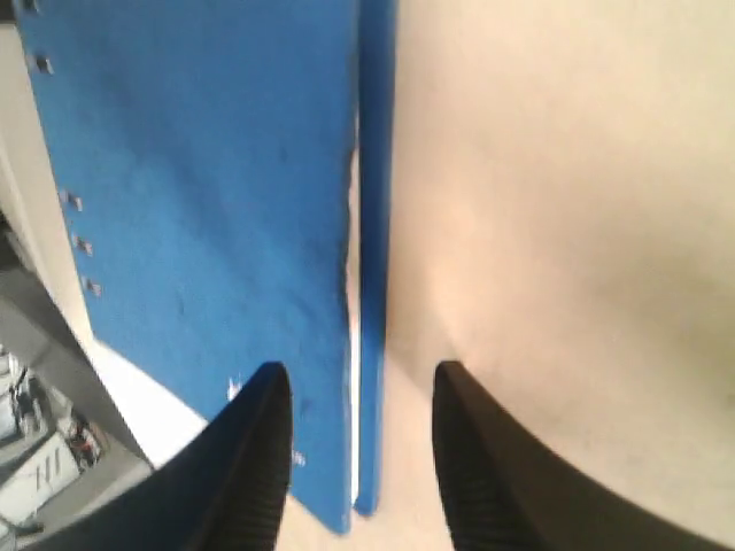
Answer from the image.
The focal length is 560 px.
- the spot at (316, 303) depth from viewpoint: 0.14 m.
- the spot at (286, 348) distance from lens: 0.16 m.
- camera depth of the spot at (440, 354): 0.12 m.
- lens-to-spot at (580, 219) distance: 0.09 m.
